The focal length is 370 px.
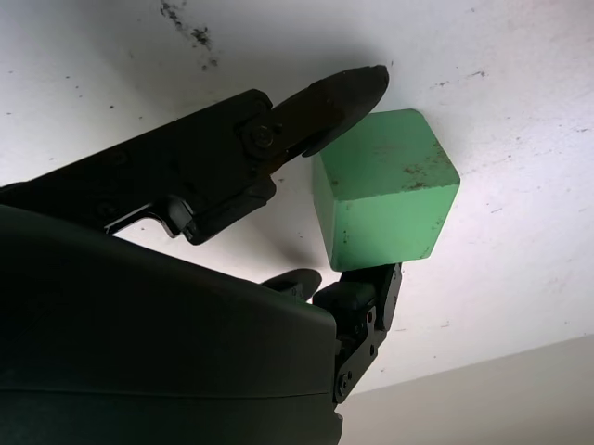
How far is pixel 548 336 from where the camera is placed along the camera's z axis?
0.492 m

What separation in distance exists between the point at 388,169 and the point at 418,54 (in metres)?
0.048

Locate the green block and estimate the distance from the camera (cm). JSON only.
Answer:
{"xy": [386, 189], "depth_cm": 13.4}

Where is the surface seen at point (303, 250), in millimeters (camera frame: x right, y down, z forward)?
(-1, 18, 243)

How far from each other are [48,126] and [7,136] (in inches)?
0.68

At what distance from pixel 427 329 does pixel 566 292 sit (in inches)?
5.74

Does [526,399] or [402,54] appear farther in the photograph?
[526,399]

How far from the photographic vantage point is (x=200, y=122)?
83 millimetres

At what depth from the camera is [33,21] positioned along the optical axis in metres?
0.113

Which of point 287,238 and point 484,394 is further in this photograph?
point 484,394

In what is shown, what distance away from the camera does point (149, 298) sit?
5.8cm

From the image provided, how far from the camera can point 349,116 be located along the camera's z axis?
103mm

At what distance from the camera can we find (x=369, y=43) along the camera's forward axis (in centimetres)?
13.6

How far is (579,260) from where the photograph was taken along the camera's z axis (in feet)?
1.044

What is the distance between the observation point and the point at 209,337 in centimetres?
6.6

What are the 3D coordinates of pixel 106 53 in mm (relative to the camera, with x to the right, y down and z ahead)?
(-68, -58, 124)

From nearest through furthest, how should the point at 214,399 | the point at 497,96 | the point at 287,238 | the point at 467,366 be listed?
the point at 214,399
the point at 497,96
the point at 287,238
the point at 467,366

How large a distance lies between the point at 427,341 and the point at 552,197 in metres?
0.243
